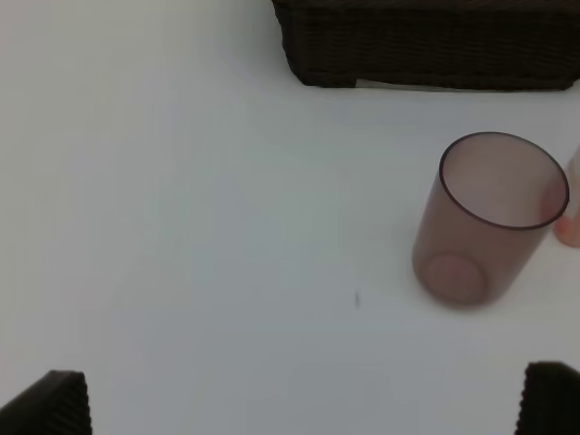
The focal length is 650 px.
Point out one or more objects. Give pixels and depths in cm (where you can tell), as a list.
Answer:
- mauve cup [490,218]
- brown basket [441,37]: 50.0 cm

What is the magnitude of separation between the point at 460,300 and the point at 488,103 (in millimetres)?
211

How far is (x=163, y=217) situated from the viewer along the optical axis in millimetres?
471

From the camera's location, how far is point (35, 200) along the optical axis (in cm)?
47.4

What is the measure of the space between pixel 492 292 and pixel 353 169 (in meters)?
0.148

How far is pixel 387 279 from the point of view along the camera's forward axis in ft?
1.471

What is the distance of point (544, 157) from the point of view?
0.380 metres

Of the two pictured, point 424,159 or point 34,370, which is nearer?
point 34,370

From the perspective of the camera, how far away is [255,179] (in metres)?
0.498

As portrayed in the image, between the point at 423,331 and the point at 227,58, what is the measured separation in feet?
0.997

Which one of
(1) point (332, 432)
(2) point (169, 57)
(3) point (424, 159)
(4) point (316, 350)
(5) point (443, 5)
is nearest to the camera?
(1) point (332, 432)

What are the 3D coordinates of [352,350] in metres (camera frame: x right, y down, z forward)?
(0.040, 0.084, 0.414)

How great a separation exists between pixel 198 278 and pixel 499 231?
197 millimetres

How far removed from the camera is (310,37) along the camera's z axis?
1.649ft

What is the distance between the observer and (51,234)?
456 millimetres

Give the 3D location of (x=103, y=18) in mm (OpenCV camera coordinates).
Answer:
(-173, -185, 610)

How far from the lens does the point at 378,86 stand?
0.562 metres

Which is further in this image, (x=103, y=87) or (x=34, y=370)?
(x=103, y=87)
